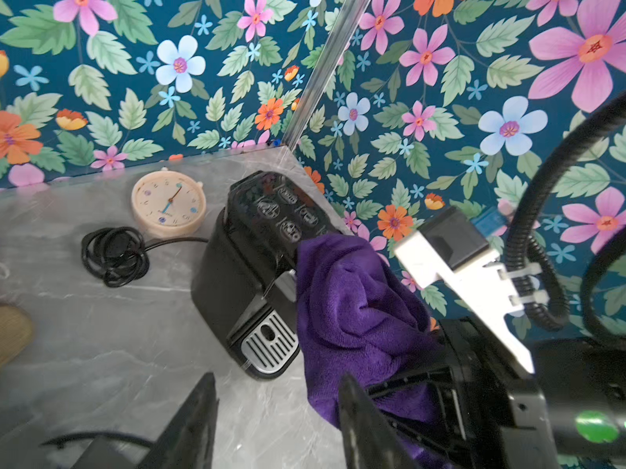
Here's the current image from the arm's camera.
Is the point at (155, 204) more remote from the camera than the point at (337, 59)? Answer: No.
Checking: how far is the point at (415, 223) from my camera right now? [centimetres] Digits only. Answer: 64.5
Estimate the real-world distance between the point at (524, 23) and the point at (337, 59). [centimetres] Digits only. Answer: 33.3
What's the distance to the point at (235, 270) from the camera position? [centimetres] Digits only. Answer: 29.0
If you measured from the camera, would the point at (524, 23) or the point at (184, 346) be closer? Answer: point at (184, 346)
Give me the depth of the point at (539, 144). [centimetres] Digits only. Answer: 47.0
